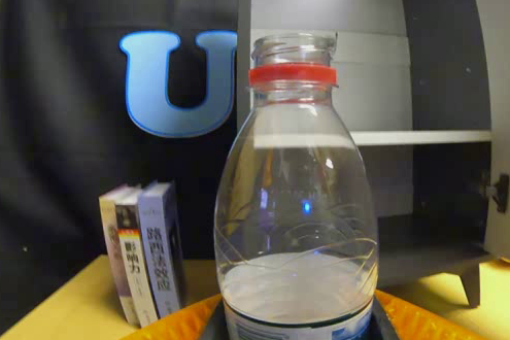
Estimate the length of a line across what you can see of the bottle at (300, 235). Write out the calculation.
Physical span ≈ 5.5 cm
Edge pixels: (214, 235), (377, 235)
Apparent span = 377 − 214 = 163 px
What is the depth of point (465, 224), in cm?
47.1
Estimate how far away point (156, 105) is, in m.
0.746
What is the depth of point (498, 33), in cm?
38.7
